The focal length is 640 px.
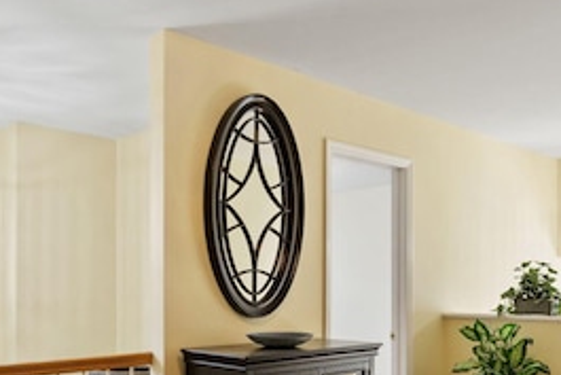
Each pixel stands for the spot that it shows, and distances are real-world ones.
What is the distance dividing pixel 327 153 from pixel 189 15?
1202mm

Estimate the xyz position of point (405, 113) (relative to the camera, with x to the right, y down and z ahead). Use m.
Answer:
(0.80, -0.45, 4.29)

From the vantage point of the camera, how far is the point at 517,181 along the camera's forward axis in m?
5.36

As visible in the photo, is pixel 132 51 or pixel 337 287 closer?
pixel 132 51

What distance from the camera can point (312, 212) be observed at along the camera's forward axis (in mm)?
3551

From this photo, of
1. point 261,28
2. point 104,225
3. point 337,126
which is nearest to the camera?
point 261,28

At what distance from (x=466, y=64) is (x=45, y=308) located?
10.5 feet

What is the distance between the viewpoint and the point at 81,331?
15.0 feet

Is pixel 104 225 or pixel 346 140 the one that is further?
pixel 104 225

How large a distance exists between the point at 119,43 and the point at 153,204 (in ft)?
2.66

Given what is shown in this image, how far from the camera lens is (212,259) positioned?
3.00m

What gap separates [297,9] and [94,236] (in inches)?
106

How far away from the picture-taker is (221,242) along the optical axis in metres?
3.05

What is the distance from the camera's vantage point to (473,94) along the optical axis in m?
4.00

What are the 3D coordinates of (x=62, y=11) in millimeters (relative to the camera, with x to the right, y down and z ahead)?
(-924, -723, 2784)

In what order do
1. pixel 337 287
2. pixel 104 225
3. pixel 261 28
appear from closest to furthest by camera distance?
1. pixel 261 28
2. pixel 104 225
3. pixel 337 287

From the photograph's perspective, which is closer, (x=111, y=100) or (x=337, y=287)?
(x=111, y=100)

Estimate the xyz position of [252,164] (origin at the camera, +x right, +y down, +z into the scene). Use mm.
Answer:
(-145, -104, 3286)

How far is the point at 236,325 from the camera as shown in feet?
10.1

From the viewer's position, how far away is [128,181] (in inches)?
194

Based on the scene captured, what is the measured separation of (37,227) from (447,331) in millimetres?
3014

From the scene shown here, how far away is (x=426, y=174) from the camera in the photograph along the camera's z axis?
4427 mm

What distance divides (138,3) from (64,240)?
2.44m
